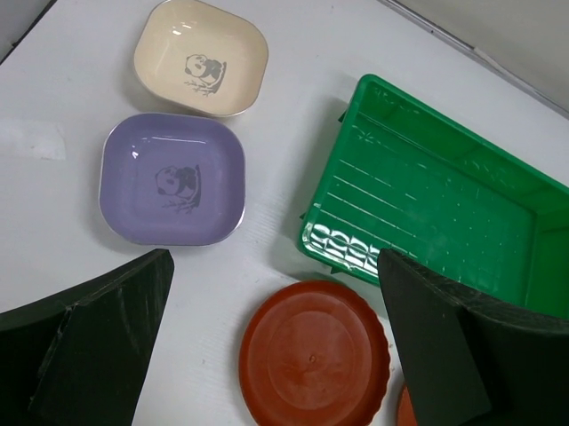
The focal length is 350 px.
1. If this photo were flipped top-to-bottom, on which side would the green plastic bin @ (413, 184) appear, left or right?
right
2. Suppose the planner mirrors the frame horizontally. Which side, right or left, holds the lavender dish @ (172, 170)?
right
